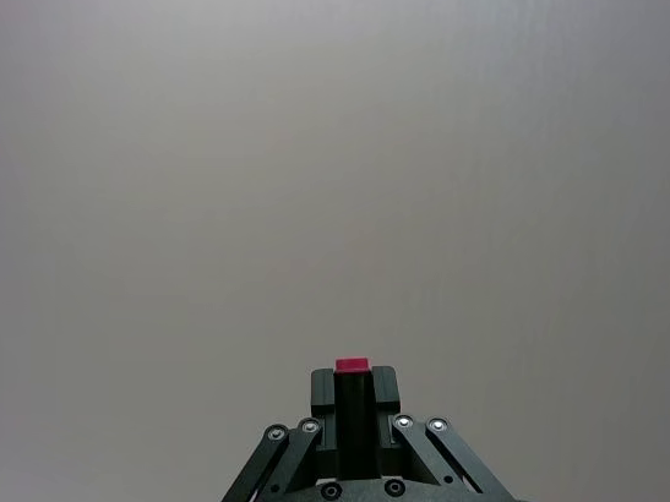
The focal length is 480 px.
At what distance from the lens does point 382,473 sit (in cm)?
14.0

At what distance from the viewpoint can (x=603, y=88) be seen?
344 mm

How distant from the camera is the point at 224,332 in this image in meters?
0.443

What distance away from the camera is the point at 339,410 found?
150 millimetres

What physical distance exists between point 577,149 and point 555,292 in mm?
105

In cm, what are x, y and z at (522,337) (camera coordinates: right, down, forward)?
(13.7, 6.3, 35.3)

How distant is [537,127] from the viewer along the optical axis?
359mm

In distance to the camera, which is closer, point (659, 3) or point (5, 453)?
point (659, 3)

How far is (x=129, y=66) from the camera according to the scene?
1.640 ft

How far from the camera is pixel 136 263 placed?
1.575ft

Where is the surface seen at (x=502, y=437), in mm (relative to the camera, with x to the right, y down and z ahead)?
(123, 137, 353)

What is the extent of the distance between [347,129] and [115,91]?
265 mm

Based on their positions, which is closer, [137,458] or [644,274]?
[644,274]

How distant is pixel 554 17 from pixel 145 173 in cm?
39.2

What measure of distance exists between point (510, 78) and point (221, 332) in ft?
1.072

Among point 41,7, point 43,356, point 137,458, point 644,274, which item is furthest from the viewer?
point 41,7

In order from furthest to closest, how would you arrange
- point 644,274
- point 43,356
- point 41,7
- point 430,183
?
point 41,7, point 43,356, point 430,183, point 644,274

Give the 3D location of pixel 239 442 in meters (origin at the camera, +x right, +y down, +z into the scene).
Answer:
(-0.084, 0.170, 0.430)

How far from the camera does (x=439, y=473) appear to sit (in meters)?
0.120

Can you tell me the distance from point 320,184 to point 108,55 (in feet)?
0.952

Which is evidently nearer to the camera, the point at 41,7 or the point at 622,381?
the point at 622,381

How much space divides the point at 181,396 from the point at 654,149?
43.8cm

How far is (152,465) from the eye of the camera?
0.459 meters
